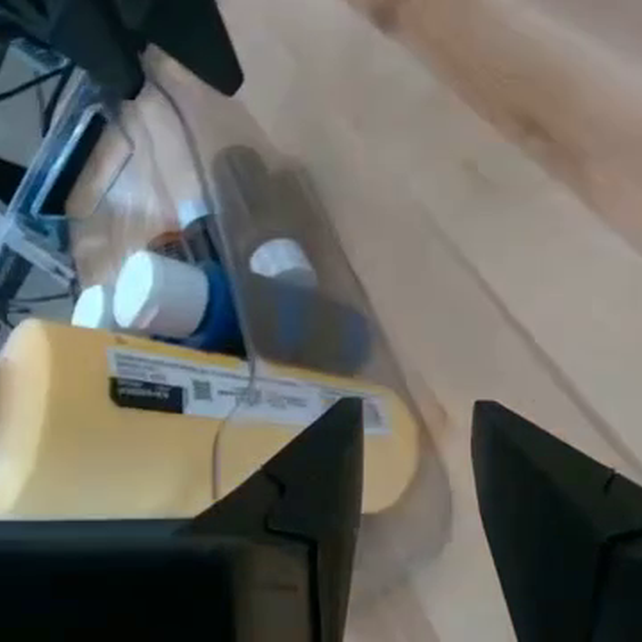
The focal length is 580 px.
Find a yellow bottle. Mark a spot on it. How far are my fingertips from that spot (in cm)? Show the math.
Where the fingertips would meet: at (420, 421), depth ≈ 10.9 cm
Yellow bottle: at (81, 419), depth ≈ 13.1 cm
Forward = object depth − fingertip depth = 13.1 − 10.9 = 2.2 cm
Right of the fingertips ≈ -7.5 cm
Down from the fingertips ≈ 0.3 cm
Straight-line distance = √(forward² + right² + down²) = √(2.2² + (-7.5)² + 0.3²) = 7.8 cm
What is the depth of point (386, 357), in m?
0.249
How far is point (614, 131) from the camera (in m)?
0.198
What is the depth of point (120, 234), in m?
0.481
